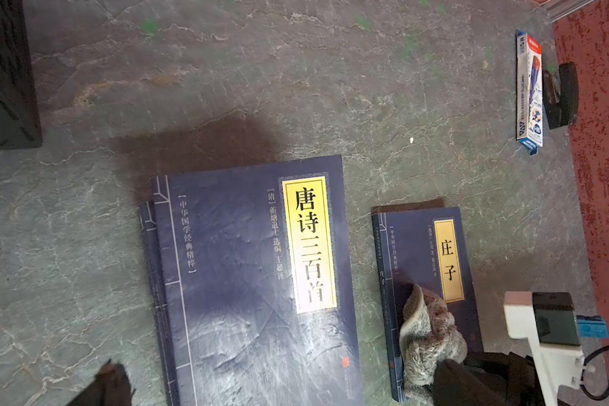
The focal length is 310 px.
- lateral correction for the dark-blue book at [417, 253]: right
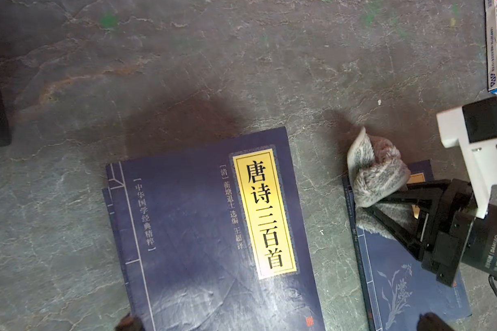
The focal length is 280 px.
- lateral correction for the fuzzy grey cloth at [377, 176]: right
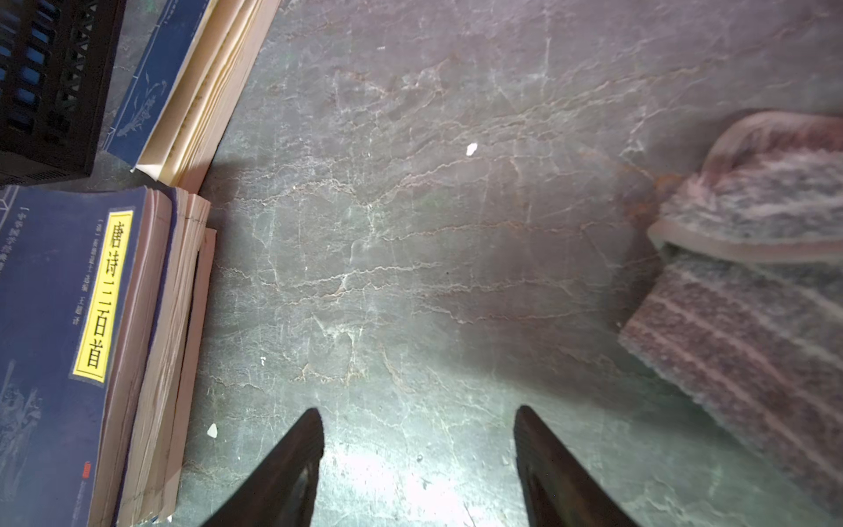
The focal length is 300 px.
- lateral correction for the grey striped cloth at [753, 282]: right
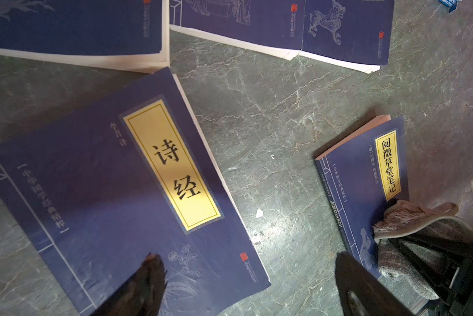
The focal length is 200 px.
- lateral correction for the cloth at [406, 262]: right
